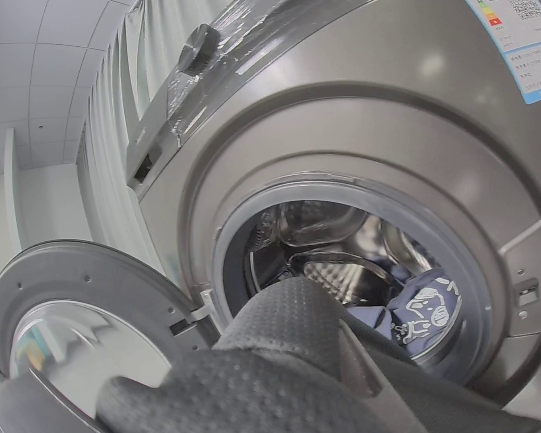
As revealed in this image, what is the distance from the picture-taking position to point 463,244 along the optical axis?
0.108m

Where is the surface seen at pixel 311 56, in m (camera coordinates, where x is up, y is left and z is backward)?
(0.126, -0.027, -0.136)

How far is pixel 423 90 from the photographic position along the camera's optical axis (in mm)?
99

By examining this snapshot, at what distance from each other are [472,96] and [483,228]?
93 mm

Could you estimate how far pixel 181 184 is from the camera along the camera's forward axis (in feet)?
0.908

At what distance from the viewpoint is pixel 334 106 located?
144 mm

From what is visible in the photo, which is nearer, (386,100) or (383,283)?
(386,100)

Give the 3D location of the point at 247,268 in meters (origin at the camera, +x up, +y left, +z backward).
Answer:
(-0.082, 0.037, -0.331)

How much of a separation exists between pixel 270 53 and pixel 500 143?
0.192 metres

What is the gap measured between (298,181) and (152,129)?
24.9 cm

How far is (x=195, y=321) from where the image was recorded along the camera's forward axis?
30.7cm

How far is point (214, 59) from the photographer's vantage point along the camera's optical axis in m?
0.184

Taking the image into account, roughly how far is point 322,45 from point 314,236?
44.1 centimetres

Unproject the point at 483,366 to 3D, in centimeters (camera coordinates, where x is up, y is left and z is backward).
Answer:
(-15.0, -18.8, -10.5)

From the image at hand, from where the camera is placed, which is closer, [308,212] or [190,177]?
[190,177]

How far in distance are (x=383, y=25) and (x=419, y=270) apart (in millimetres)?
452

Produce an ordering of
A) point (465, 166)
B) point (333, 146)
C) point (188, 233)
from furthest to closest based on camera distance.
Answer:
point (188, 233), point (333, 146), point (465, 166)

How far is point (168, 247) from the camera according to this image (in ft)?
1.168

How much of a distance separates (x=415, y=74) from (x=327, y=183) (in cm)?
10.4

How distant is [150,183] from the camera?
0.337 metres

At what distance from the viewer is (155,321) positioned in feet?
0.921

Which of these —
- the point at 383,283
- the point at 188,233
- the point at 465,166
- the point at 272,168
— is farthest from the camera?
the point at 383,283

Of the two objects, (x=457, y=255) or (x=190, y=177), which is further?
(x=190, y=177)
